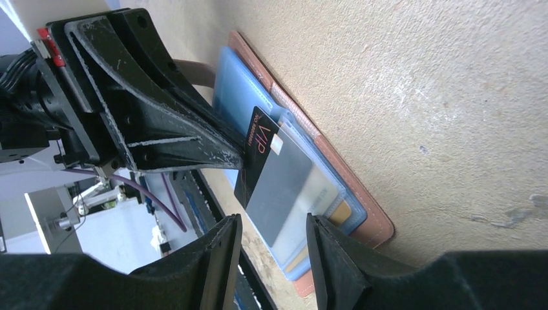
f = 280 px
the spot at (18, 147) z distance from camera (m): 0.223
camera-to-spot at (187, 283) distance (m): 0.066
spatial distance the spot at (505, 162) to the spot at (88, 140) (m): 0.213
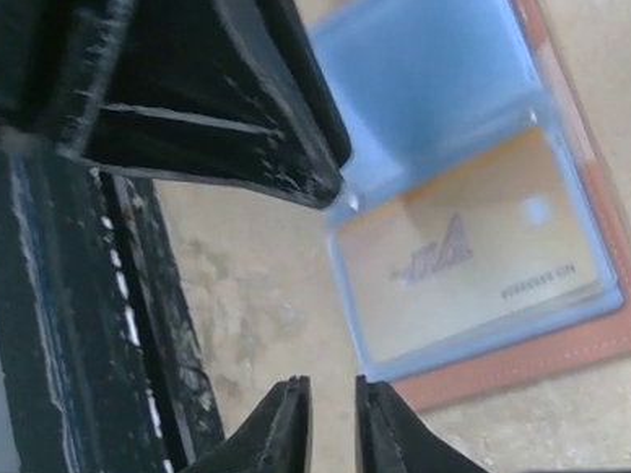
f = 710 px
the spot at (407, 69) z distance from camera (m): 0.254
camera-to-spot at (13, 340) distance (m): 0.402
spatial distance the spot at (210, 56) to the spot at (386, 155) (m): 0.092
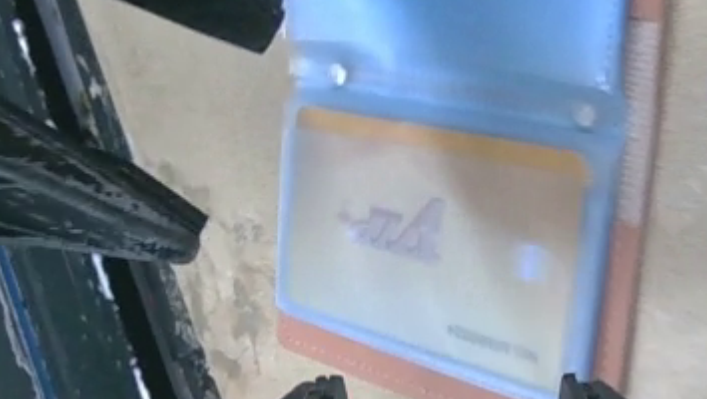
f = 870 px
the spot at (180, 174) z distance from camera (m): 0.291
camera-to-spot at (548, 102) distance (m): 0.183
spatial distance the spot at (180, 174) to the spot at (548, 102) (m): 0.145
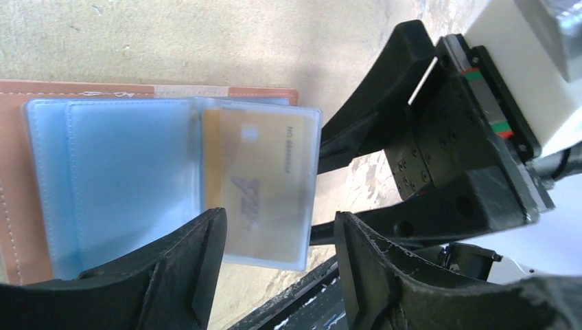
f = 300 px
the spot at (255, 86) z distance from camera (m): 0.185
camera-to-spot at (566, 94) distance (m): 0.092
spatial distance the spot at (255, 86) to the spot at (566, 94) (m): 0.146
